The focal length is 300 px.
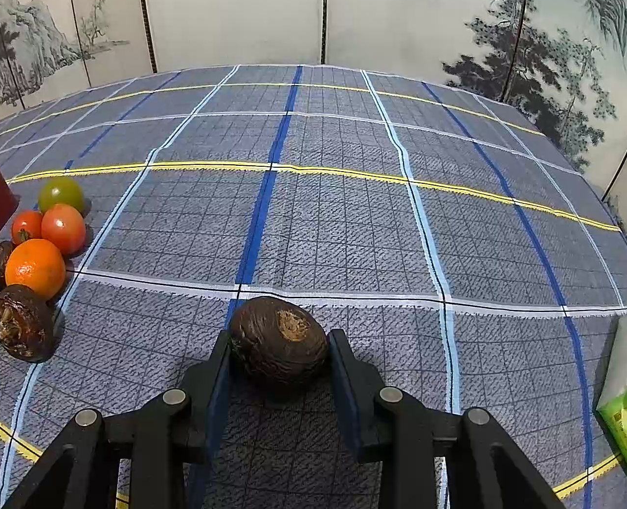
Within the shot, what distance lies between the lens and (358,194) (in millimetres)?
199

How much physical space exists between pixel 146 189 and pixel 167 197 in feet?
0.077

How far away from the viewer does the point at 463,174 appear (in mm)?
235

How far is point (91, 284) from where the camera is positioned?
0.447 feet

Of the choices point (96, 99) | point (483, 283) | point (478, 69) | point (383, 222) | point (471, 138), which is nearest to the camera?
point (483, 283)

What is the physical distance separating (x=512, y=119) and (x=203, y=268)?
0.518 m

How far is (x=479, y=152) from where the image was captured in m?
0.271

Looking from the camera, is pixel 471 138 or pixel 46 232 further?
pixel 471 138

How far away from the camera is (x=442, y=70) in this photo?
0.615 m

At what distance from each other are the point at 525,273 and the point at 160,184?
0.265m

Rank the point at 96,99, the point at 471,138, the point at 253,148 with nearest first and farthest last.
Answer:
the point at 253,148, the point at 471,138, the point at 96,99

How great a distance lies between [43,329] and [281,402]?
0.123 m

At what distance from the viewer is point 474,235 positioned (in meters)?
0.184

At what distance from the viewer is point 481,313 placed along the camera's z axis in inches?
5.66

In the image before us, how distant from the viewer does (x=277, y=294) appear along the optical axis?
14.4 cm

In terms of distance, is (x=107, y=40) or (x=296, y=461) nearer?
(x=296, y=461)

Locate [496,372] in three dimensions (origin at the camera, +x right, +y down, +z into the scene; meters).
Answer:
(0.093, 0.057, 0.121)

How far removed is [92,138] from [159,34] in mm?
621

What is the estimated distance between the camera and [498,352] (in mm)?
128

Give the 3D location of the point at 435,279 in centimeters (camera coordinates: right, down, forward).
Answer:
(6.8, 1.3, 15.7)

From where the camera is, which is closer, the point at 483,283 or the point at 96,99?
the point at 483,283

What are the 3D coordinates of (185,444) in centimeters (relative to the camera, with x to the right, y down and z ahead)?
(-3.1, 4.8, 5.9)

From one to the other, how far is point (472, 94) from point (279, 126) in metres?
0.411
